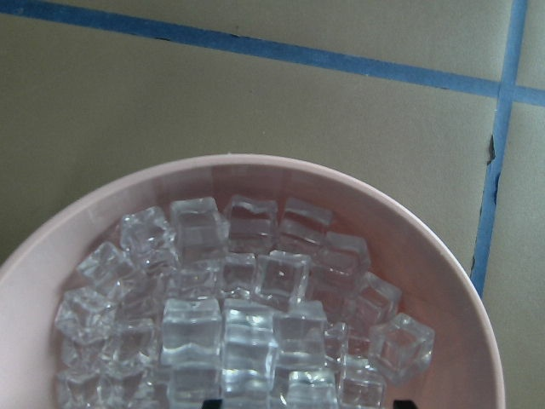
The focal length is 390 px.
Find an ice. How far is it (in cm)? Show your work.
Location: (402, 342)
Edge pixels: (371, 364), (432, 329)
Apparent size = √((432 − 371)² + (364 − 329)²) = 70 px
True size ≈ 3.4 cm
Distance from the camera = focal length × true size ÷ apparent size = 390 × 3.4 ÷ 70 = 18.9 cm
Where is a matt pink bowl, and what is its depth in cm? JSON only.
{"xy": [462, 378], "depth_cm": 16.7}
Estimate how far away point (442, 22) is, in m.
0.24
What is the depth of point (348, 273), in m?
0.19
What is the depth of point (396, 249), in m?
0.17
